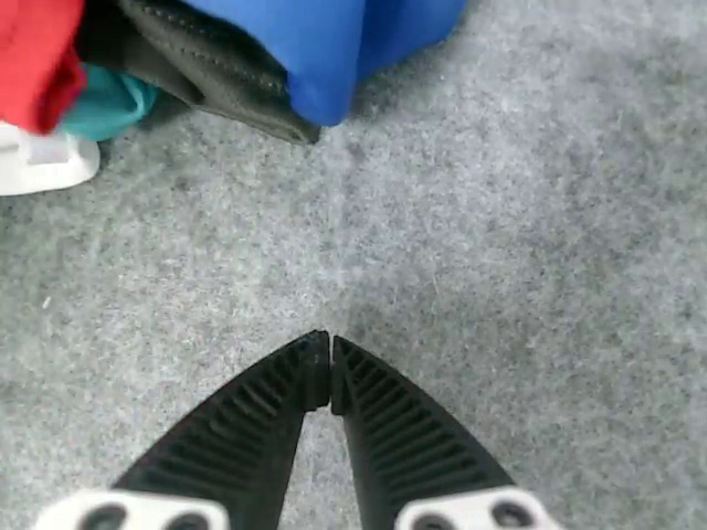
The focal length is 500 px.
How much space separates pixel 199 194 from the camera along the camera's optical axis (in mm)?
147

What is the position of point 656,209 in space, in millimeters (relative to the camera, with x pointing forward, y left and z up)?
(136, -79, 15)

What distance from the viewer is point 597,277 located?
5.31 inches

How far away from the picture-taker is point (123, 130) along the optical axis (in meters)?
0.151

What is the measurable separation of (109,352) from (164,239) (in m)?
0.036

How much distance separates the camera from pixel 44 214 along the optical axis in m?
0.150

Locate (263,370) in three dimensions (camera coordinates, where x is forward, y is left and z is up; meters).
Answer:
(0.110, 0.022, -0.023)

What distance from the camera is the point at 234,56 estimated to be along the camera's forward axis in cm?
10.9

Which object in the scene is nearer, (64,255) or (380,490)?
(380,490)

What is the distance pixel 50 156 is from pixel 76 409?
0.238 ft

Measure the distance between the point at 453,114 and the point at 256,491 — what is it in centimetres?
11.0

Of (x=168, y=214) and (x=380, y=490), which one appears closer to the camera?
(x=380, y=490)

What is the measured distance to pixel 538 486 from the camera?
5.13 inches

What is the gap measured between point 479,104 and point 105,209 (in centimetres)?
11.4

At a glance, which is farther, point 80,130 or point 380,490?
point 80,130

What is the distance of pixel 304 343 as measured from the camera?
0.122m

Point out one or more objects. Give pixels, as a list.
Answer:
- blue shirt (330,45)

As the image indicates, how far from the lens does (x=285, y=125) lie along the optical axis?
127 millimetres
